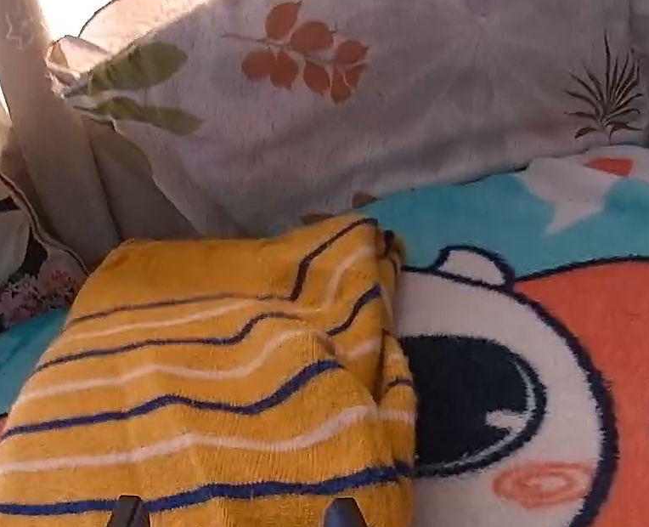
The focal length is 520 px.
How far do you reckon the surface at 296,483 is from the surface at 72,351 (mm)? No need to be exact.
=> around 153 mm
which of the surface at 72,351 and the surface at 296,483 does the camera see from farther away
=> the surface at 72,351
How far does the surface at 471,144 sit from the surface at 357,274 (mm)? No need to be exact.
=> around 197 mm
Along the viewing direction, how far away is the surface at 475,178 (mm)? No need to be exact.
=> around 396 mm
For the surface at 496,255 and the surface at 471,144, whose distance to the camera is larger?
=> the surface at 471,144
Give the 3D distance separating the surface at 475,178 and the surface at 496,255. Use mm. No need to be exact.
=> around 106 mm
Would you say the surface at 357,274 or the surface at 487,92 is farther from the camera?
=> the surface at 487,92
